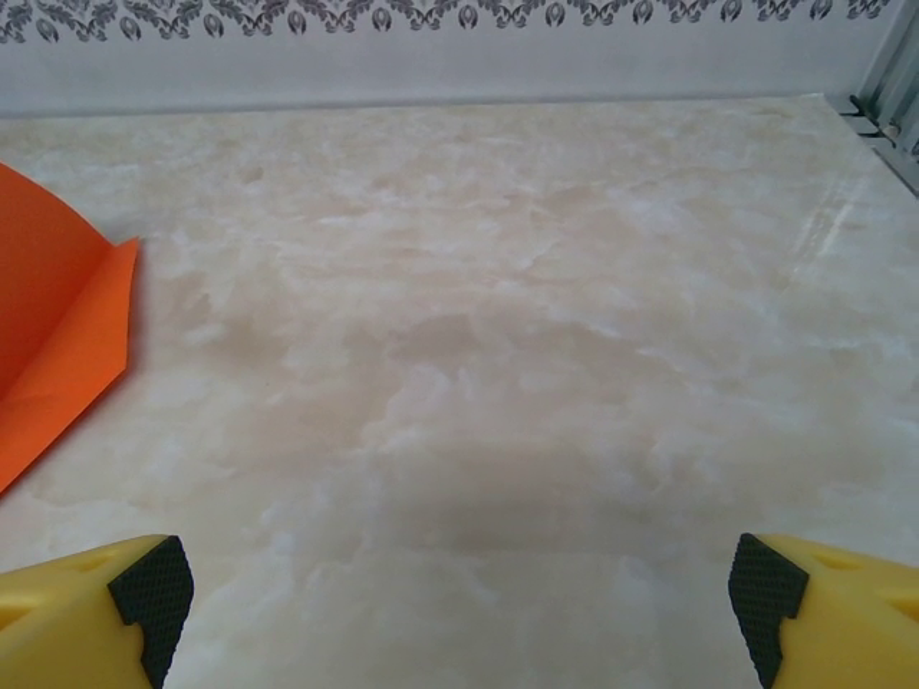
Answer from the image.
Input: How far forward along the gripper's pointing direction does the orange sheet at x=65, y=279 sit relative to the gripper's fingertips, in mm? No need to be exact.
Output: approximately 179mm
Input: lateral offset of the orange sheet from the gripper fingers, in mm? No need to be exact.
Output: 182mm to the left
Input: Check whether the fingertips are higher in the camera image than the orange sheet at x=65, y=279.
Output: no
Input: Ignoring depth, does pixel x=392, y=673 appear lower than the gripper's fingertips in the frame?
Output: yes
